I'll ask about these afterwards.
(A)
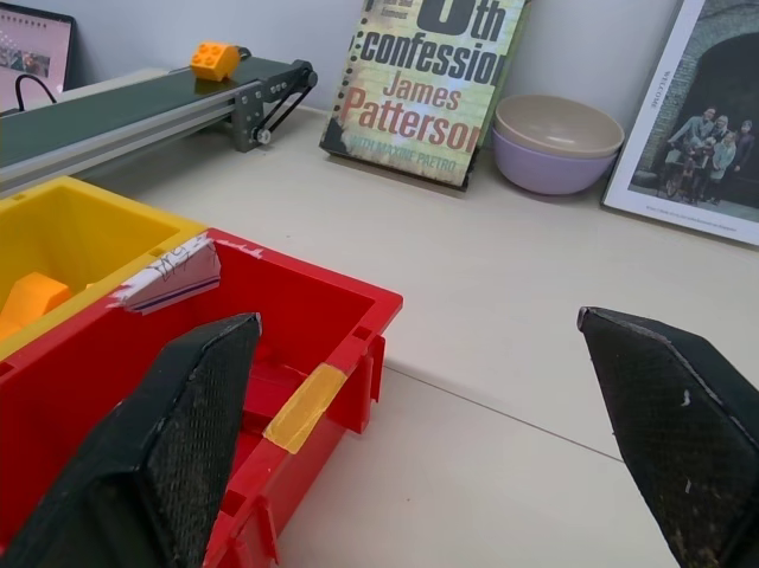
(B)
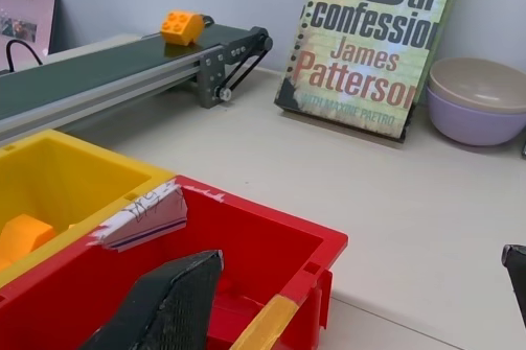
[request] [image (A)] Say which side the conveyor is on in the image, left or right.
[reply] left
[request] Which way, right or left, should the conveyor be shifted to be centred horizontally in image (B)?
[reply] right
